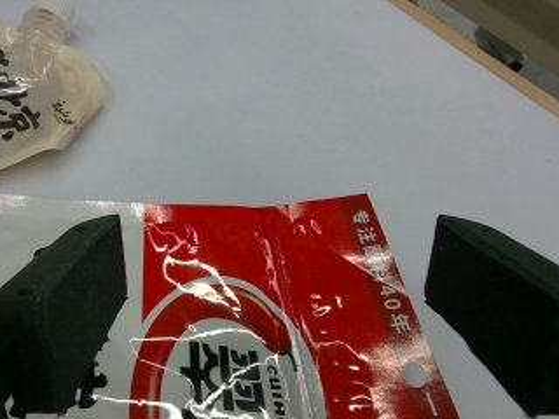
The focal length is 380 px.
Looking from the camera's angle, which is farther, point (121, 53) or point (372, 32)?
point (372, 32)

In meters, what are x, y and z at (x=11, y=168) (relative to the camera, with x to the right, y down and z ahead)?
(-0.108, -0.017, 0.143)

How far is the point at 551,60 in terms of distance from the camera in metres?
1.177

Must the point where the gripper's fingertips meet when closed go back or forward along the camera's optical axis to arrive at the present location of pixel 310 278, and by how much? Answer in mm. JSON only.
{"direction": "forward", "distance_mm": 42}

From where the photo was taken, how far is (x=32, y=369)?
6.0 centimetres

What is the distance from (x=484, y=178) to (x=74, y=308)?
25.1cm

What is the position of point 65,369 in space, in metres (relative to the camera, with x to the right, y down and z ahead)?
(-0.038, 0.029, 0.065)

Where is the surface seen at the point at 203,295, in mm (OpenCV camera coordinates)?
(-29, 33, 141)

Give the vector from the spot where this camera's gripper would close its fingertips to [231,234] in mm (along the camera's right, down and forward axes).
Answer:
(-19, 4, 47)

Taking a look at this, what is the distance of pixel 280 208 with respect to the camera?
6.82 inches

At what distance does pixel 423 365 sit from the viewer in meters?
0.139

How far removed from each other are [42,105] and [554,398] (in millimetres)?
192

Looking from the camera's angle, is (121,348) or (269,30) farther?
(269,30)

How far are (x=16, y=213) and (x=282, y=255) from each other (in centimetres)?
10.2

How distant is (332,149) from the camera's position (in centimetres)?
21.7

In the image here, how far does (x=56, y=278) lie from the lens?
0.063m

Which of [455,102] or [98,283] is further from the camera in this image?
[455,102]

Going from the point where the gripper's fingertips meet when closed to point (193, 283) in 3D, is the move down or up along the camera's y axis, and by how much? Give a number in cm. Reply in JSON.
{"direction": "down", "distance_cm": 2.2}

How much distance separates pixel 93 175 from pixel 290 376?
113 mm

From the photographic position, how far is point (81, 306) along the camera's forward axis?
0.071 m

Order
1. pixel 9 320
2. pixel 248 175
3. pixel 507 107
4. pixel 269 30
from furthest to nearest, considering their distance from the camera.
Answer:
pixel 507 107
pixel 269 30
pixel 248 175
pixel 9 320

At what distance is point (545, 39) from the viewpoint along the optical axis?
1.158 metres

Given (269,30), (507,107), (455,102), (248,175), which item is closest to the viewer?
(248,175)

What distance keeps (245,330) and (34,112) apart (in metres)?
0.129

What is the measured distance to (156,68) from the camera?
0.671 ft

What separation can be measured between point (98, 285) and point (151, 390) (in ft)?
0.189

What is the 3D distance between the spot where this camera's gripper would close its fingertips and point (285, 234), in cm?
5.3
